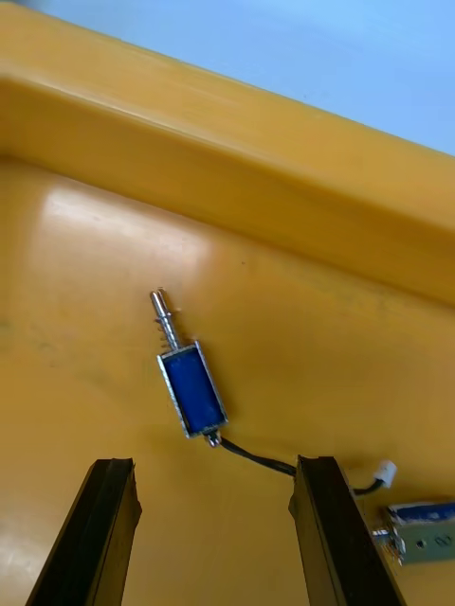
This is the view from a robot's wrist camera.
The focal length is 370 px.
How far is the spot at pixel column 279, row 580 to the spot at pixel column 350, row 80 (centimetres)? Answer: The straight-line distance between the spot at pixel column 279, row 580 and the spot at pixel column 350, row 80 is 19.9 cm.
Estimate the true distance between the spot at pixel column 377, row 314 and the spot at pixel column 175, row 33. Measure in centimetres. Answer: The real-world distance between the spot at pixel column 377, row 314 and the spot at pixel column 175, row 33 is approximately 13.7 cm.
Along the viewing direction, how far away is the spot at pixel column 403, row 69 (centimetres)? Answer: The distance between the camera and the spot at pixel column 403, row 69 comes out to 14.8 cm.
How far off is the spot at pixel column 279, row 580 from whoever took this picture (centimetres)? Answer: The distance between the camera and the spot at pixel column 279, row 580 comes out to 14.2 cm.
From where this photo was taken, how far away is the spot at pixel column 175, row 33 (centimetres)? Answer: Relative to the camera, the spot at pixel column 175, row 33 sits at a depth of 14.7 cm.
What is the depth value of the spot at pixel column 173, row 381 (centimetres)? Answer: The camera sees the spot at pixel column 173, row 381 at a depth of 12.9 cm.
Based on this photo, what's the distance between the spot at pixel column 307, row 349 and the spot at pixel column 173, row 381 (centimetres)? Answer: Measured in 3D, the distance from the spot at pixel column 307, row 349 to the spot at pixel column 173, row 381 is 5.2 cm.
What's the camera depth reading for the spot at pixel column 377, row 314 (centimetres)? Answer: The spot at pixel column 377, row 314 sits 14.3 cm from the camera.
